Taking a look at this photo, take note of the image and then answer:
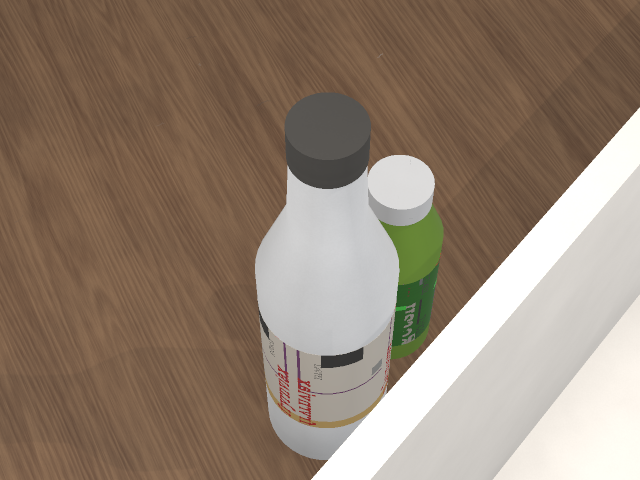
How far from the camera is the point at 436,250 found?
53.5 cm

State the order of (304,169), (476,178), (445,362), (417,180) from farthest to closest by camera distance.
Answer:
(476,178), (417,180), (304,169), (445,362)

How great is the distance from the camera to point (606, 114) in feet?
2.282

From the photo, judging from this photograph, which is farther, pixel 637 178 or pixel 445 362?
pixel 637 178

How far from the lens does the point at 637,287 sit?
0.599 metres

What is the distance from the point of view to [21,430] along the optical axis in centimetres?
58.5

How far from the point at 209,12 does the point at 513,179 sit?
228mm

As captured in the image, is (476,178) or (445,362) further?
(476,178)

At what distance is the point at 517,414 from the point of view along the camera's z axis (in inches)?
20.02

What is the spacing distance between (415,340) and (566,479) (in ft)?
0.336

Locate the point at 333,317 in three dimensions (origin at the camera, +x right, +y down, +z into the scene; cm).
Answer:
(0.5, 3.1, 45.6)

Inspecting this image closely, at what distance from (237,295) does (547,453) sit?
184 millimetres

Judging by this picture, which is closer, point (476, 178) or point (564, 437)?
point (564, 437)

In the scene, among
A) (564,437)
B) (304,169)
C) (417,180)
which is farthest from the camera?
(564,437)

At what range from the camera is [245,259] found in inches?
25.21

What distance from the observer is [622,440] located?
57.8 cm

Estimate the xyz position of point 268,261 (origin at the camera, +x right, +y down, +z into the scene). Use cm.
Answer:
(-2.1, 0.9, 46.0)

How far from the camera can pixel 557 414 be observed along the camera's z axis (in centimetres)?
58.6

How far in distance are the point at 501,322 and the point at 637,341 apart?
10.46 inches

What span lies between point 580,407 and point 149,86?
32.3cm

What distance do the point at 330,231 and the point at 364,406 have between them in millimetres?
137

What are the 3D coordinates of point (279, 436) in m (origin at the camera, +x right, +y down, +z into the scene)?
(-0.021, 0.099, 0.581)

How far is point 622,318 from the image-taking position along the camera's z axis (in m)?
0.616
